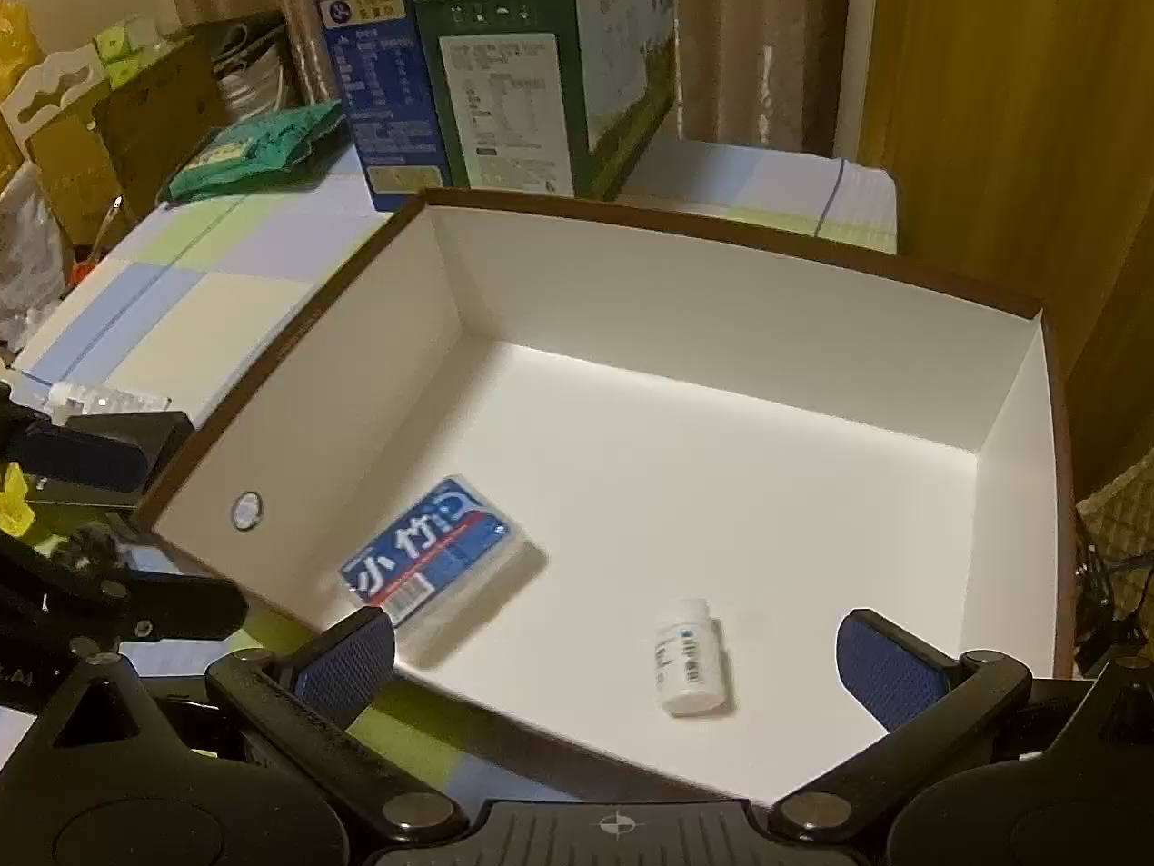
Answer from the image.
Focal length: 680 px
Input: From which side should air be blown at the blue milk carton at (400, 14) to move it away from the photo's middle, right or left?
Output: right
Input: If I'm facing the camera, should I look to my left or right of the small white bottle at (690, 656) to find the green packet at (260, 151)?
Output: right
Input: Suppose two copies of the brown-rimmed white box at (1018, 414) slid sideways at the same speed in opposite directions. Which way, left or right, is the one that exits the photo last going?
Output: left
